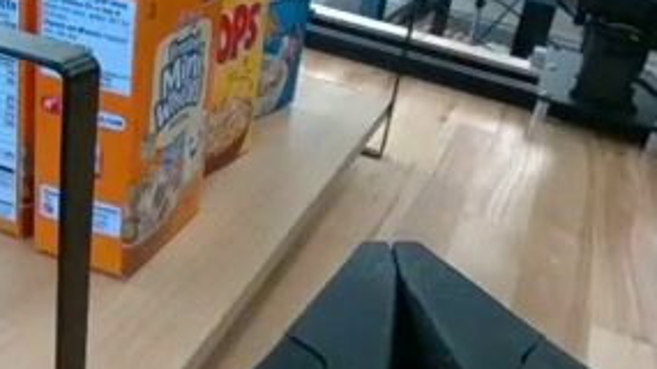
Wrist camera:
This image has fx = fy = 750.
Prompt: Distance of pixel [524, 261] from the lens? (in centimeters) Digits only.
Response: 47.5

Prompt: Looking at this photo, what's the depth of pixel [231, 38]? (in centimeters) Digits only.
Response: 37.3

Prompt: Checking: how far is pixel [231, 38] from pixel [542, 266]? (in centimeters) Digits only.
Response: 24.4

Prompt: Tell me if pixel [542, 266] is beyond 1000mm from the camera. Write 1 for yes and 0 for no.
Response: 0

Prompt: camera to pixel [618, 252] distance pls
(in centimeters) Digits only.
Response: 50.8

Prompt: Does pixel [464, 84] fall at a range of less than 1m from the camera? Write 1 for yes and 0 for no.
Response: 1

